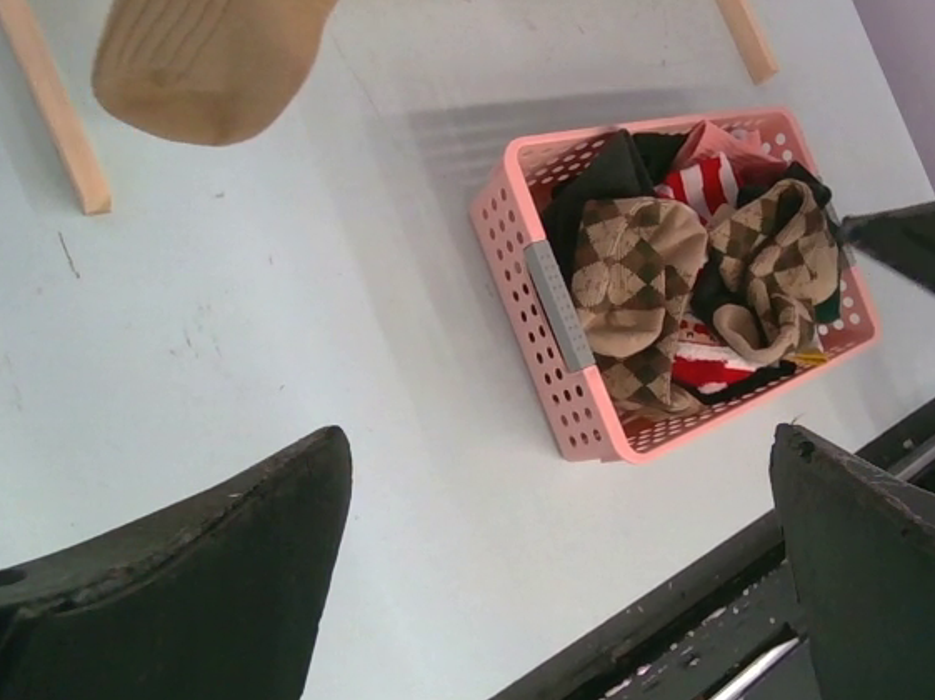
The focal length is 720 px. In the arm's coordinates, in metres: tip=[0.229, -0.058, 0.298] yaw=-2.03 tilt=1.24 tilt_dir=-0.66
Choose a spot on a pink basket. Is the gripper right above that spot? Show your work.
Pink basket: pixel (545, 157)
Going straight down, the gripper lands at: (295, 526)
Offset right in the picture ≈ 0.119 m
Offset up in the picture ≈ 0.234 m
Picture right, in the arm's axes = (cos(yaw), sin(yaw)) = (cos(-2.03), sin(-2.03)) = (-0.443, -0.896)
Picture up, in the arm's axes = (-sin(yaw), cos(yaw)) = (0.896, -0.443)
Move = offset right · picture right + offset up · picture up = 0.119 · (-0.443, -0.896) + 0.234 · (0.896, -0.443) = (0.157, -0.210) m
Target = tip + move = (0.229, -0.058) + (0.157, -0.210) = (0.386, -0.268) m
Length of the move = √(0.157² + (-0.210)²) = 0.262 m
Lined up (within 0.02 m)? 0.262 ≥ 0.02, so no
